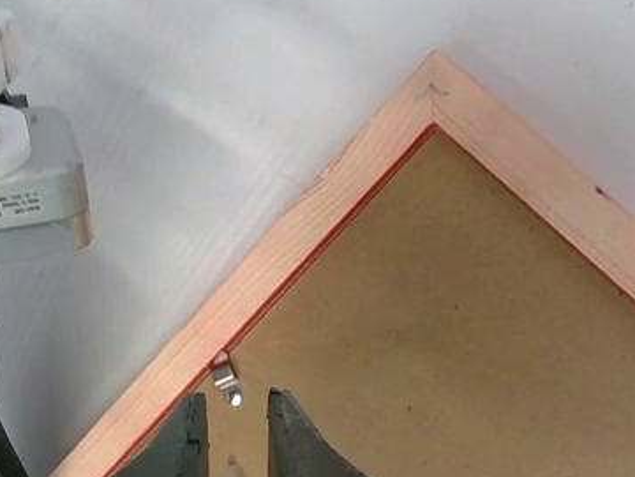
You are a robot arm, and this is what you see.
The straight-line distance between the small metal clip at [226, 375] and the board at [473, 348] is 3.2 in.
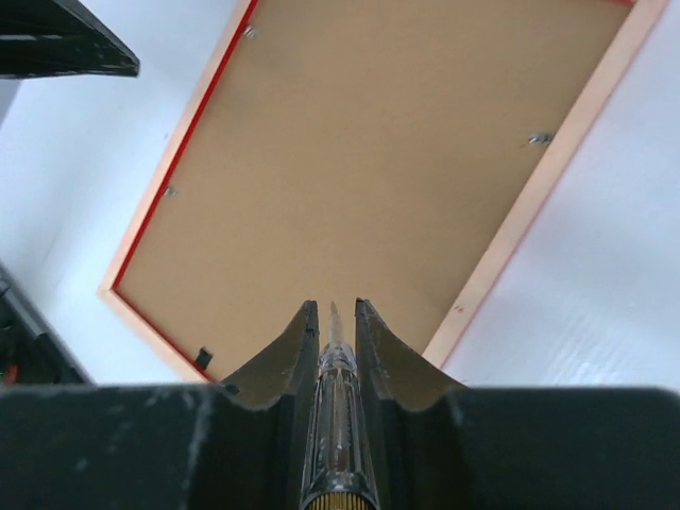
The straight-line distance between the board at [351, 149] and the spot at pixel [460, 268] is 5.3 in.
